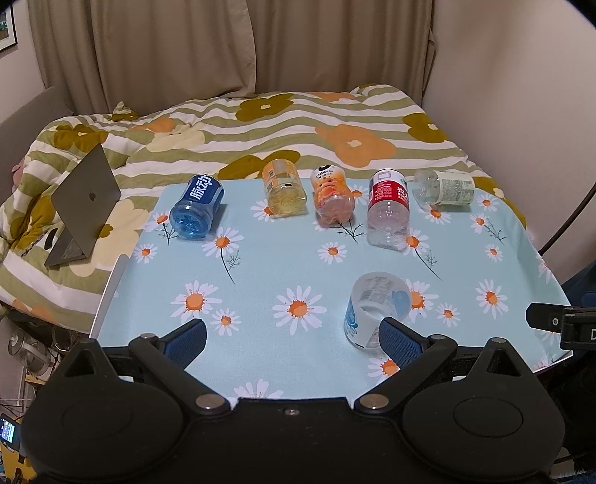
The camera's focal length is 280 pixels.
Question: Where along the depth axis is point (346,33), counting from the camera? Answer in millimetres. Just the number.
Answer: 1099

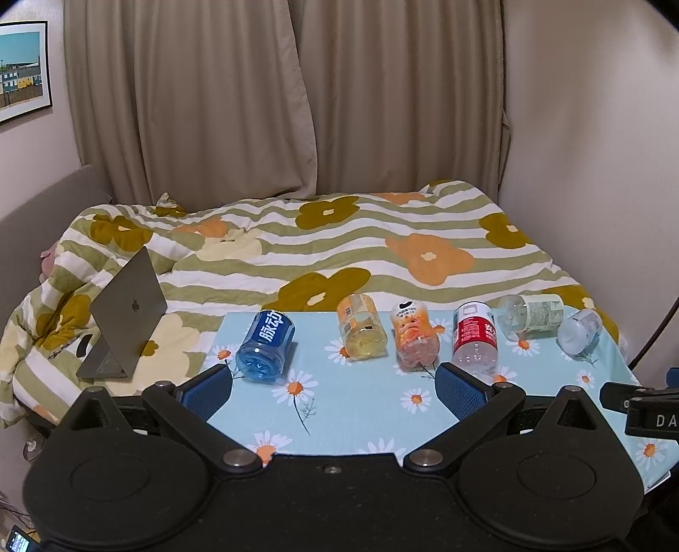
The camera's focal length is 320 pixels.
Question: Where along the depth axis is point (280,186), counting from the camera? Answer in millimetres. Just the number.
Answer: 1435

